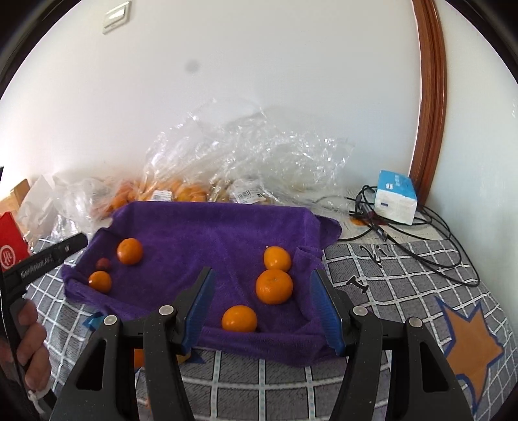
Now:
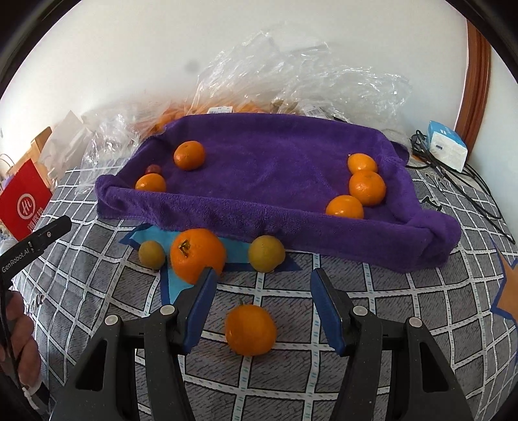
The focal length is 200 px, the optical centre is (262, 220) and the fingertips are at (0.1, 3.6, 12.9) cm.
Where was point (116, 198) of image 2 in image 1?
[75, 290]
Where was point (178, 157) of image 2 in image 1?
[120, 254]
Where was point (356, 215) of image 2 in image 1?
[246, 326]
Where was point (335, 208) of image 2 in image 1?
[229, 320]
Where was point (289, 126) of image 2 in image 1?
[218, 215]
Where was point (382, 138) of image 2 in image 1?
[308, 219]
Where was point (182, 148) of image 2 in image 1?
[122, 247]
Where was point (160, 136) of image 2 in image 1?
[108, 228]
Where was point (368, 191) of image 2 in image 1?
[271, 293]
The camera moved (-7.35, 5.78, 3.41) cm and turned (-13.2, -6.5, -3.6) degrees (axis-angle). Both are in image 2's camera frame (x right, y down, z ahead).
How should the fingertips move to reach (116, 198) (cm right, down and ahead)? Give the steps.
In image 1: (75, 290)
Lens distortion: too large to triangulate
Depth by eye: about 17.0 cm
Right of the camera: about -15.5 cm
Down from the camera: about -2.4 cm
Offset = (right, down, depth) - fingertips = (-15.5, -2.4, 17.0) - (0.1, 3.6, 12.9) = (-15.6, -6.0, 4.1) cm
Between the fingers? no
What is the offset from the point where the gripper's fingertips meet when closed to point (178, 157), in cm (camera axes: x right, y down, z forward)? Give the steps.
In image 1: (120, 254)
Lens distortion: too large to triangulate
Depth by eye: about 22.0 cm
Right of the camera: about -10.3 cm
Down from the camera: about -7.8 cm
Offset = (right, down, depth) - fingertips = (-10.3, -7.8, 22.0) - (0.1, 3.6, 12.9) = (-10.4, -11.4, 9.1) cm
Between the fingers? no
